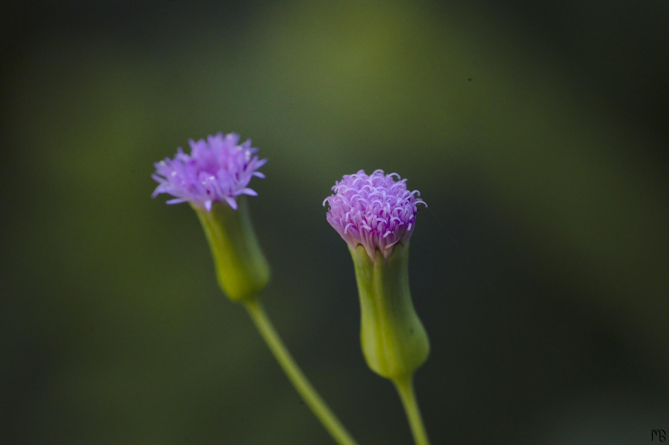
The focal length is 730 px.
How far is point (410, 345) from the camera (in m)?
0.059
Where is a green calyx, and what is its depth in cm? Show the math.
Position in the image: (388, 314)
Edges: (377, 249), (401, 377)
Size in pixels = √((401 − 377)² + (377 − 249)²) = 130 px
Actual size ≈ 1.0 cm
Depth = focal length × actual size ÷ size in pixels = 730 × 1.0 ÷ 130 = 5.6 cm
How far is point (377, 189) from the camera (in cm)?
5.6
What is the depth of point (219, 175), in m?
0.062
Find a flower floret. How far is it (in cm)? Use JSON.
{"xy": [210, 172], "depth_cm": 6.4}
